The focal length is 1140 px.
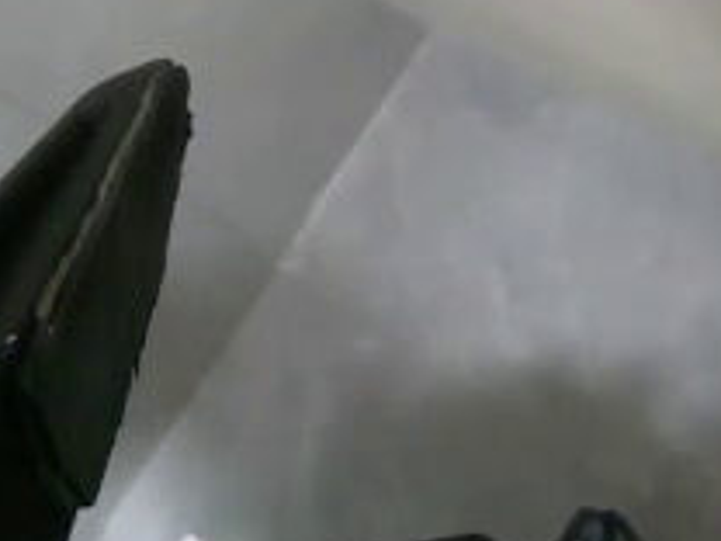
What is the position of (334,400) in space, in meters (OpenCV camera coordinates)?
(-0.017, 0.103, 0.947)

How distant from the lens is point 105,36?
0.761 metres

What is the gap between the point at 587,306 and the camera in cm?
86.6

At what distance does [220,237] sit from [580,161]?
29.8 centimetres

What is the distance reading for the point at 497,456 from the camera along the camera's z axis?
87.3cm

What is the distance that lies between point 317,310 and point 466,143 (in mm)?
186

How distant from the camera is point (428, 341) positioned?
0.921m

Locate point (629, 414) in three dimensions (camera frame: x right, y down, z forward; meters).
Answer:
(0.199, 0.106, 0.833)

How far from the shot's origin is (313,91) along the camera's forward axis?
36.60 inches

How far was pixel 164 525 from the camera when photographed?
99.2 centimetres

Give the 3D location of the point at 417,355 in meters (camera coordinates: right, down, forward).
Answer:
(0.049, 0.066, 0.922)

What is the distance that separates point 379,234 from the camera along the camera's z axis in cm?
96.4

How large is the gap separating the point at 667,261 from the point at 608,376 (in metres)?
0.097

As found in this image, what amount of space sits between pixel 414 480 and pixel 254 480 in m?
0.140

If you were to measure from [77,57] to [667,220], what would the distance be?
0.439 m

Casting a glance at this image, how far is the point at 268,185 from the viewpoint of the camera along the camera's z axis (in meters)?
0.954

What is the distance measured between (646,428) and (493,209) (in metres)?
0.215

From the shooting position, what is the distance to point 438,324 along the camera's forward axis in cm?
92.1
